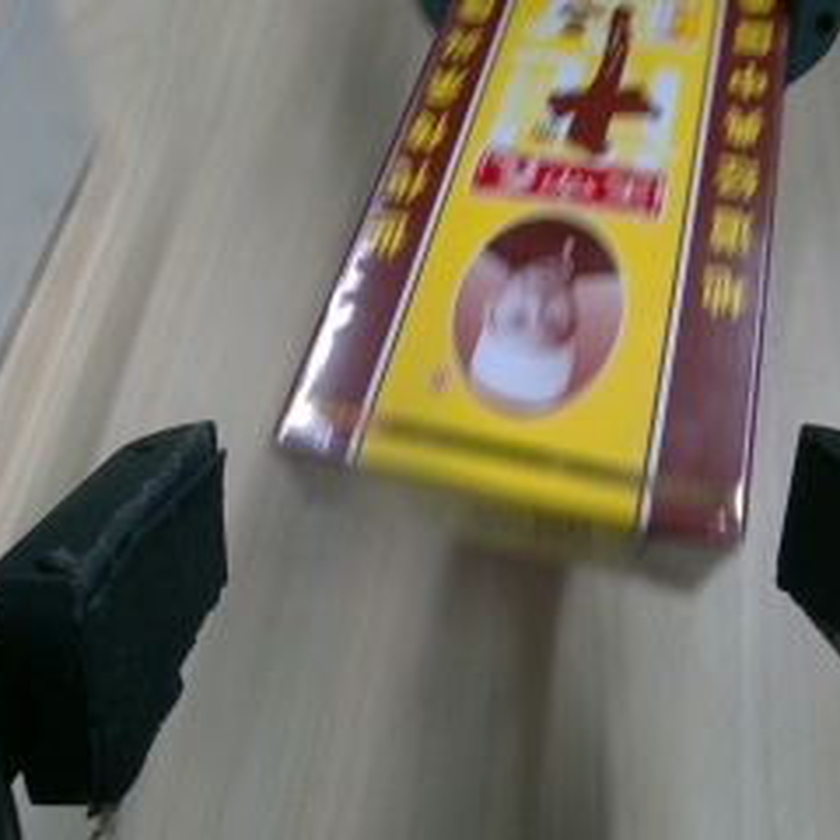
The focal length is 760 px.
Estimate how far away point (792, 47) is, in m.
0.136
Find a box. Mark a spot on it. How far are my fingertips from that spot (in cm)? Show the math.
Where the fingertips would meet: at (502, 470), depth ~ 11.4 cm
Box: at (526, 376), depth ~ 10.2 cm
Ahead = object depth - fingertip depth = 10.2 - 11.4 = -1.2 cm
Right of the fingertips ~ 0.2 cm
Down from the fingertips ~ -1.3 cm
Distance = sqrt(ahead**2 + right**2 + down**2) = sqrt((-1.2)**2 + 0.2**2 + (-1.3)**2) = 1.8 cm
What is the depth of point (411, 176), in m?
0.118
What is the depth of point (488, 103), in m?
0.124
